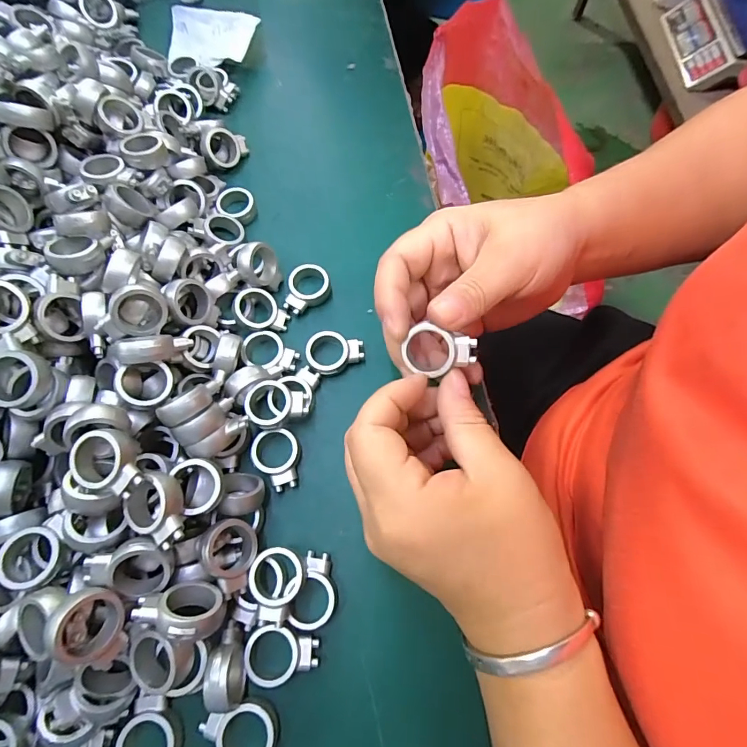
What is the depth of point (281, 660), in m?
0.20
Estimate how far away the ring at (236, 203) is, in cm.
29.4
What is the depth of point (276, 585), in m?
0.20
